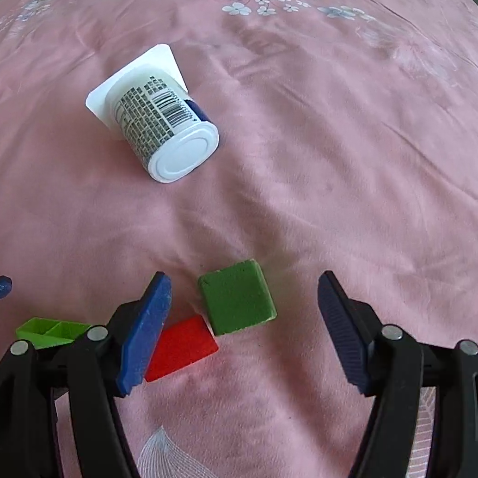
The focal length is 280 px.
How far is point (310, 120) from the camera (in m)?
0.196
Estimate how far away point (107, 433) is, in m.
0.040
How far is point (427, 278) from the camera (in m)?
0.146
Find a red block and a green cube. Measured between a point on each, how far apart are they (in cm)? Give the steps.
Red block: at (183, 344), depth ~ 12.0 cm
Green cube: at (237, 296), depth ~ 12.3 cm
Offset in the image plane ~ 3.5 cm
Depth offset = 12.3 - 12.0 = 0.3 cm
Distance = sqrt(offset in the image plane**2 + depth offset**2) = sqrt(3.5**2 + 0.3**2) = 3.5 cm
